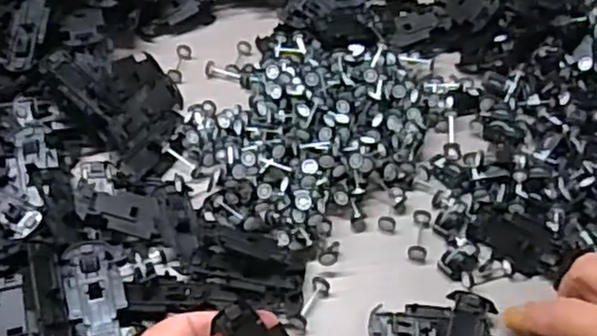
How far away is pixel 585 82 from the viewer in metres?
0.49

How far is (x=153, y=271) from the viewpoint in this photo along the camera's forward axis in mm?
383

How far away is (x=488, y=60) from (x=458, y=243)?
0.16 metres

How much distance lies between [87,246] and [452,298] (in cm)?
20.7

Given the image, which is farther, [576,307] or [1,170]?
[1,170]

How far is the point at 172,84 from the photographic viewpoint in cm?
47.6

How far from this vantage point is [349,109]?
17.79 inches

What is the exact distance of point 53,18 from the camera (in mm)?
469

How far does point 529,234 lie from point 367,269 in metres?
0.10

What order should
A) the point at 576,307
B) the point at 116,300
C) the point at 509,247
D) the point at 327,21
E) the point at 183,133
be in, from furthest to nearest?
1. the point at 327,21
2. the point at 183,133
3. the point at 509,247
4. the point at 116,300
5. the point at 576,307

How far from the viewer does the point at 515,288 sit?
1.315 ft

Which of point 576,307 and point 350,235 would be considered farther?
point 350,235

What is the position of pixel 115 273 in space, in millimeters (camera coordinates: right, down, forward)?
(-103, 59, 384)

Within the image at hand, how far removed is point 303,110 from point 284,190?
0.06 metres

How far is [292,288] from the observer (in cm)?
38.4

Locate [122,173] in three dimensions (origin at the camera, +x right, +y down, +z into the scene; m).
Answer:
(-0.110, 0.004, 0.428)

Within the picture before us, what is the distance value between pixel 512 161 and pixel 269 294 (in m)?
0.18

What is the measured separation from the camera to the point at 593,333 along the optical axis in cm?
31.1

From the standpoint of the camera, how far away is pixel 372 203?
43.7 centimetres

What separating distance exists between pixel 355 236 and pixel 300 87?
0.355 feet

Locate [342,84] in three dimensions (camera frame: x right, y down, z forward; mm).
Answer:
(28, -54, 453)

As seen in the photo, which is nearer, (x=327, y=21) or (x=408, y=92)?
(x=408, y=92)

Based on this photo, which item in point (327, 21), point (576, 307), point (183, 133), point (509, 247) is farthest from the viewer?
point (327, 21)
